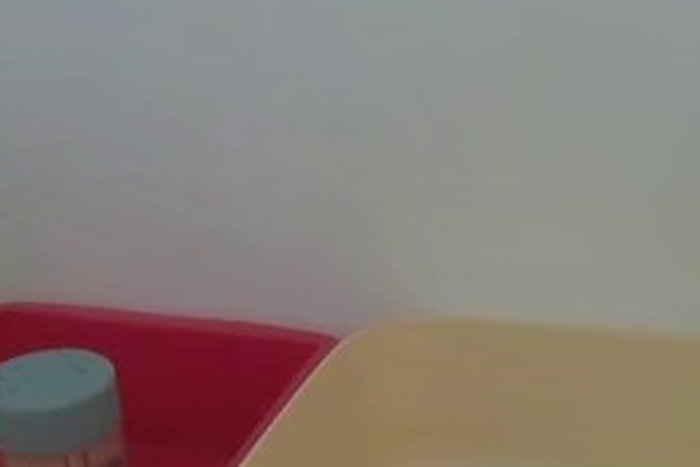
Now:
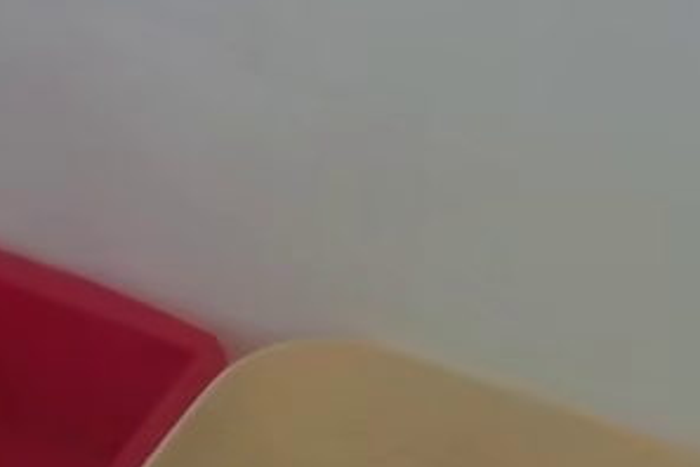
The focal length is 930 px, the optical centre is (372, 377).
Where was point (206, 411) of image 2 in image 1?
[330, 368]
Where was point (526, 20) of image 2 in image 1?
[486, 56]
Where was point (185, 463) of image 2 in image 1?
[322, 403]
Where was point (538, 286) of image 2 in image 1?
[545, 239]
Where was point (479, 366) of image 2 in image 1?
[521, 315]
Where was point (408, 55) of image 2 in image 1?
[417, 102]
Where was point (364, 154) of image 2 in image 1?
[403, 178]
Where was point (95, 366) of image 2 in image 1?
[245, 378]
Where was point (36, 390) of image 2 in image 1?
[205, 411]
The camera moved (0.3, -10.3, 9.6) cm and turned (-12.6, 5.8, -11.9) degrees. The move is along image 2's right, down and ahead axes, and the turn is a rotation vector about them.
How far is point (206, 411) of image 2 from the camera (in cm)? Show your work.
Match in image 1: (330, 368)
Lens distortion: small
Corrected for the turn = (330, 368) rotated by (12.6, -5.8, 11.9) degrees = (257, 141)
Shift in y = 141 - 411 = -270 px
Pixels from centre = 141 - 377 = -236 px
Depth = (focal length * move down - pixels from centre * move ahead) / shift = (930 * (-10.3) - (-236) * 9.6) / (-270) = (-9579 - (-2265.6)) / (-270) = -7313.4 / (-270) = 27.1 cm
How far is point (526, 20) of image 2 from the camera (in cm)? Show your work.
Match in image 1: (486, 56)
Lens distortion: small
Corrected for the turn = (486, 56) rotated by (12.6, -5.8, 11.9) degrees = (491, -164)
Shift in y = -164 - 20 = -184 px
Pixels from centre = -164 - 377 = -541 px
Depth = (focal length * move down - pixels from centre * move ahead) / shift = (930 * (-10.3) - (-541) * 9.6) / (-184) = (-9579 - (-5193.6)) / (-184) = -4385.4 / (-184) = 23.8 cm
